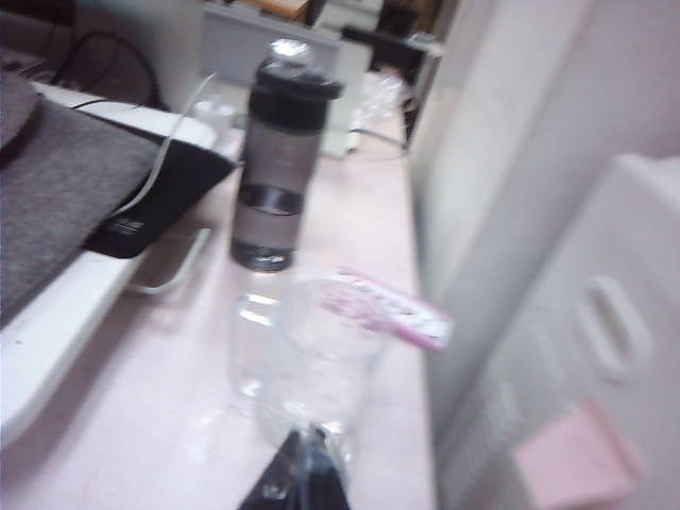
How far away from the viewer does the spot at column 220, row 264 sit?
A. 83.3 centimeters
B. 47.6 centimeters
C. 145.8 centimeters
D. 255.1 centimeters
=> B. 47.6 centimeters
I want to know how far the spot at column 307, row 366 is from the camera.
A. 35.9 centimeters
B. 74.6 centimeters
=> A. 35.9 centimeters
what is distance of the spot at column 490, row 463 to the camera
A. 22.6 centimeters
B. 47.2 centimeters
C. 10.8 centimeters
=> B. 47.2 centimeters
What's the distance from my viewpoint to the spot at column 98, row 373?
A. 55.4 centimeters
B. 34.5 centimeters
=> B. 34.5 centimeters
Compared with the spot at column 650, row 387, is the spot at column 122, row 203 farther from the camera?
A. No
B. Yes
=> B. Yes
